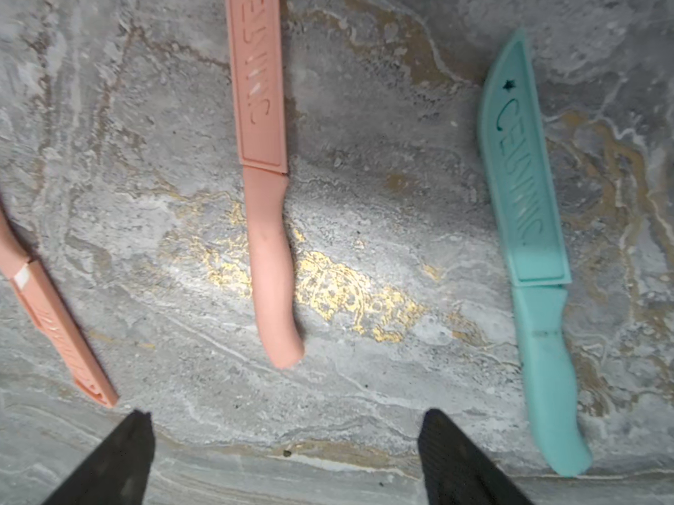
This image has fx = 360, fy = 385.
tcp to the mint-green knife @ (512,142) along the approach axis, how far
Give it in centimeters. Format: JSON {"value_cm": 6.3}
Align with the mint-green knife @ (512,142): left or right? Format: JSON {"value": "right"}
vertical gripper-frame offset to the mint-green knife @ (512,142) in centimeters? Format: JSON Use signs: + is down. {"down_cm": -5.7}
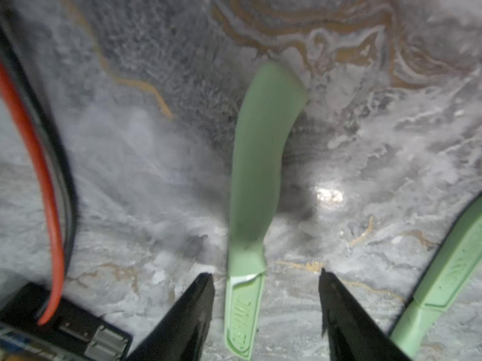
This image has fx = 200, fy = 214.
tcp to the mint-green fruit knife @ (246,262) along the approach axis, how far
Give it in centimeters. Format: JSON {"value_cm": 0.8}
Align with the mint-green fruit knife @ (246,262): left or right? Format: JSON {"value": "left"}
vertical gripper-frame offset to the mint-green fruit knife @ (246,262) in centimeters? Format: JSON Count down as positive. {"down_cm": -0.5}
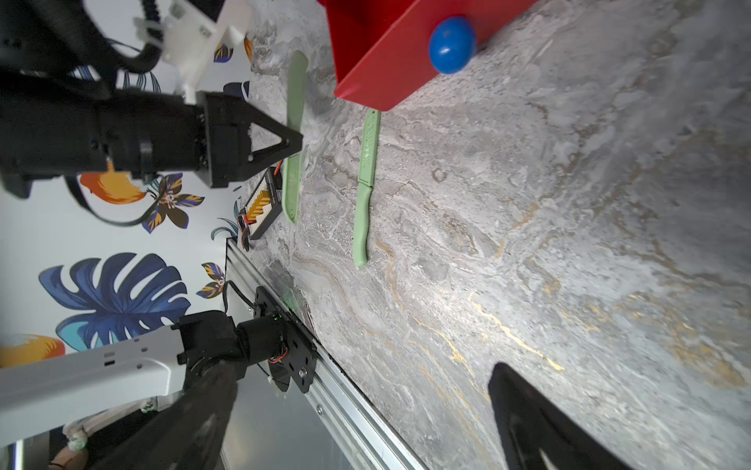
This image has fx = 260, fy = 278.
tcp to the blue round knob along the approach axis, how far
Give it in centimeters. Format: JSON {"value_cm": 13.6}
Align with the blue round knob: left or right? Format: JSON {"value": "right"}
vertical gripper-frame offset to the blue round knob in centimeters? Format: JSON Positive means down. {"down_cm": -11.1}
